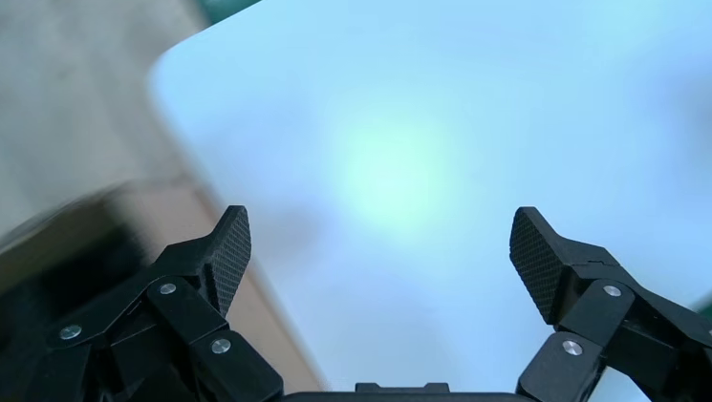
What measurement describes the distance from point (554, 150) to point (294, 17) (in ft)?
0.823

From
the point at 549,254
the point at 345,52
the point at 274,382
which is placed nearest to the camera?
the point at 274,382

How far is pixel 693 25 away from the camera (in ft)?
1.264

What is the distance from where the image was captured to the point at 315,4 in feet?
1.062

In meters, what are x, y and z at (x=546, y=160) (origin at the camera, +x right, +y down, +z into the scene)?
(0.170, -0.036, 0.369)

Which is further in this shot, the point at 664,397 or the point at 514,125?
the point at 514,125

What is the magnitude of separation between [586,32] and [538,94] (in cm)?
7.3

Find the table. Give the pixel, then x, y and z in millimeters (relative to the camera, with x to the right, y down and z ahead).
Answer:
(410,137), at (45, -53, 345)

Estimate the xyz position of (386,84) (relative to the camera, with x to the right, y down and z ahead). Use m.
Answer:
(0.025, -0.095, 0.339)

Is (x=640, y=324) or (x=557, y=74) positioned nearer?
(x=640, y=324)

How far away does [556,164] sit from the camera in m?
0.371

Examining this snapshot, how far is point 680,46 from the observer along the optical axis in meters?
0.385

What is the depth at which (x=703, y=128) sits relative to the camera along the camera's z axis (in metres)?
0.398

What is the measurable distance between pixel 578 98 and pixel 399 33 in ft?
0.572

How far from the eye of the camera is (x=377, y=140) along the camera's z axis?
34.1 centimetres

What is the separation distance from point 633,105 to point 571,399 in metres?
0.400

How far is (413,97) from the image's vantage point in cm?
34.0

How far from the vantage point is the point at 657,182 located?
39.4 cm
